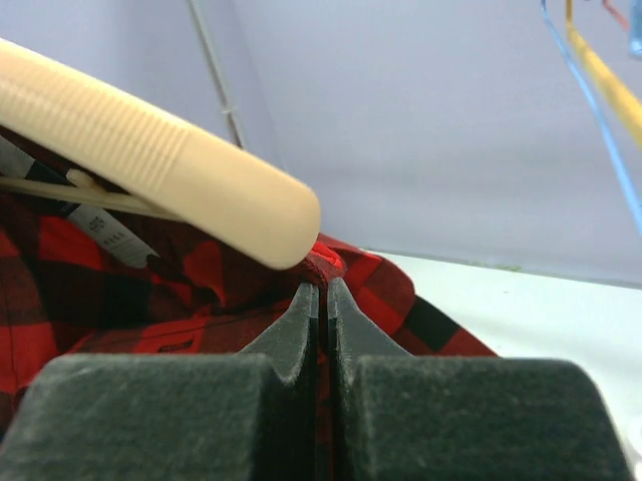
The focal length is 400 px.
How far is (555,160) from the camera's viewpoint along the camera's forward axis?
1.817ft

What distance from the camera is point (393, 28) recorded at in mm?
615

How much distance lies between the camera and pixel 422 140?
682 mm

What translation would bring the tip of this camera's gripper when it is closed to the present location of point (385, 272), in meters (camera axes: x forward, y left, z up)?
(0.064, -0.033, 0.002)

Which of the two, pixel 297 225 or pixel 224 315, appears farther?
pixel 224 315

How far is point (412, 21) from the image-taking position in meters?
0.591

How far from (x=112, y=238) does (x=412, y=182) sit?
0.624 m

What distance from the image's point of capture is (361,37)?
2.163ft

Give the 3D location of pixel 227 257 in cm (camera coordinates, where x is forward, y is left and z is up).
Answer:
(17.5, 4.4, -0.5)

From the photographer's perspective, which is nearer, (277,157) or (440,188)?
(440,188)

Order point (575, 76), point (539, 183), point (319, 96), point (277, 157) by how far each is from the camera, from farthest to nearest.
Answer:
point (277, 157) > point (319, 96) > point (539, 183) > point (575, 76)

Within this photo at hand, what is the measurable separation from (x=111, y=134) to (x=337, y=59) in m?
0.689

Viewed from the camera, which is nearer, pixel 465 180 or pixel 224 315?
pixel 224 315

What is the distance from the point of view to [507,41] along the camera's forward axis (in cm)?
52.4

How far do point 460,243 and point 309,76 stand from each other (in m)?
0.436

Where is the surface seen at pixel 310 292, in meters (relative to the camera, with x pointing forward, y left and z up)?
(0.128, 0.006, -0.015)

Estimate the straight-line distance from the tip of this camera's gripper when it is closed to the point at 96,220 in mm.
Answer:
109

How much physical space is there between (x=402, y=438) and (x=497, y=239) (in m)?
0.709

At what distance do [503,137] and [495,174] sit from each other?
0.200ft

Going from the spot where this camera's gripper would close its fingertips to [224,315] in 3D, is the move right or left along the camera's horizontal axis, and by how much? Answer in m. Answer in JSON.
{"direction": "left", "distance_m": 0.047}

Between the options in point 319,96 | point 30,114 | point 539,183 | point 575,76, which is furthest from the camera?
point 319,96

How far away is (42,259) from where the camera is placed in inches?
7.16

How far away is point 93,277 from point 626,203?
0.615 metres

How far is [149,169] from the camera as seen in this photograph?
10.2 centimetres

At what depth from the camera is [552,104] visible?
0.524m

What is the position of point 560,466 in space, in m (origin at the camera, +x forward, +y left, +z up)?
(0.029, -0.018, -0.017)

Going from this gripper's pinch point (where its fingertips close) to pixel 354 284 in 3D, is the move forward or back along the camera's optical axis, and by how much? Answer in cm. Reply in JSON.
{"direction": "forward", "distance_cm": 5.3}
